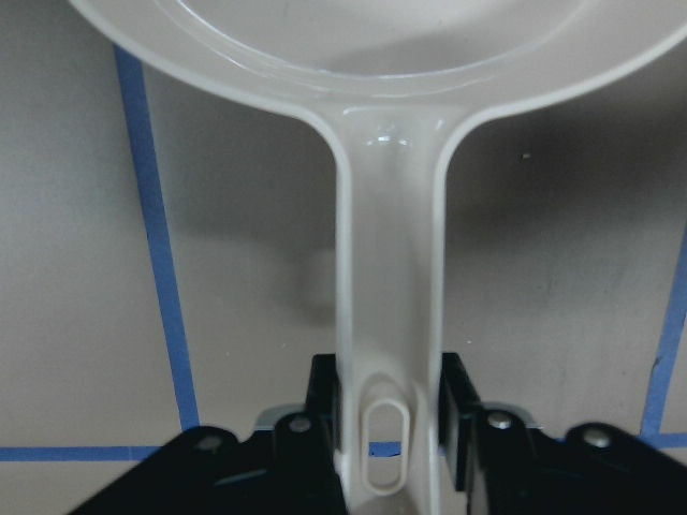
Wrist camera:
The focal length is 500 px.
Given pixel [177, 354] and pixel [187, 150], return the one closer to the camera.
Pixel [187, 150], I think.
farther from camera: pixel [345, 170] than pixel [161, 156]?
no
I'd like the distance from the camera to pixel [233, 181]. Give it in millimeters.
I'd say 213 mm.
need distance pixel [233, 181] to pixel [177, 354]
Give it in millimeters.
It's about 91 mm.
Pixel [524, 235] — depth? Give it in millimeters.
It's 222 mm away.
